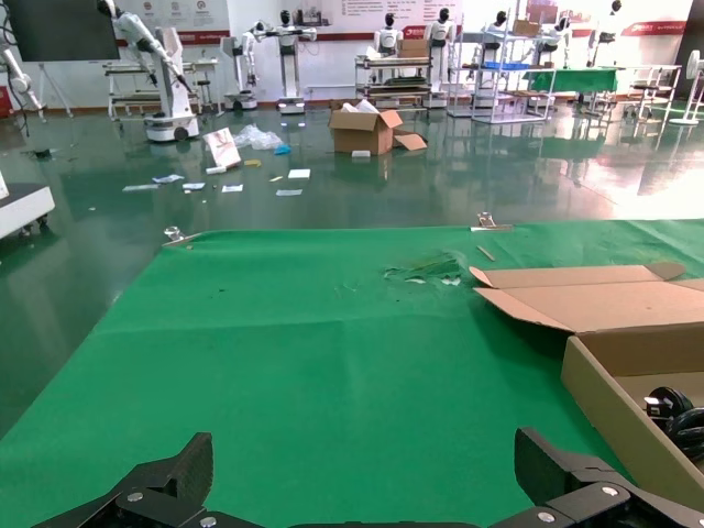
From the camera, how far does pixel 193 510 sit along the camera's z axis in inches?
4.19

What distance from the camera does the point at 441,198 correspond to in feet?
10.07

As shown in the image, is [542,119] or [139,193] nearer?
[139,193]

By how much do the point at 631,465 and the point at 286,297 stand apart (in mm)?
399

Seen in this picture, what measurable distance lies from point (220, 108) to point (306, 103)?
44.35 inches

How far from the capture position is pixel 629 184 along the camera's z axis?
3.23 metres

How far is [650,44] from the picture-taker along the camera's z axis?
5.25 metres

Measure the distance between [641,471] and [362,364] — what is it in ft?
0.80

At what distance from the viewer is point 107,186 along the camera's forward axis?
338.8 centimetres

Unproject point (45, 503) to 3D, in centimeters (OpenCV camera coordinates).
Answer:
(-22.0, 17.5, 30.9)

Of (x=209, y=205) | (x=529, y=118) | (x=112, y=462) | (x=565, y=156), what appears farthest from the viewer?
(x=529, y=118)

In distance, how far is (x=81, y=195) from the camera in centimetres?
321.8

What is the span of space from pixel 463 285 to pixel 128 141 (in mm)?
4959

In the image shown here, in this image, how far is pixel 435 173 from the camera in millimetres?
3564

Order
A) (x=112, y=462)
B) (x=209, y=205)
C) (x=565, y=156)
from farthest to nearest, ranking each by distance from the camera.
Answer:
1. (x=565, y=156)
2. (x=209, y=205)
3. (x=112, y=462)

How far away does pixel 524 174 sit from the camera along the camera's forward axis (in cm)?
349.2

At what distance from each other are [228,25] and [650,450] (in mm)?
5734

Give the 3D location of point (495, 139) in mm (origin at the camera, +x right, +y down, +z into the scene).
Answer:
(1524, -1276, 4473)

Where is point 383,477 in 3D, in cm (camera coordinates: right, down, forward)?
(2.6, 16.4, 32.5)

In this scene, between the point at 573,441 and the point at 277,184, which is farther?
the point at 277,184

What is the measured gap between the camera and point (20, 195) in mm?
2459

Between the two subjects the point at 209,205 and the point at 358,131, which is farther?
the point at 358,131

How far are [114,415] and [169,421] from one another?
0.05m
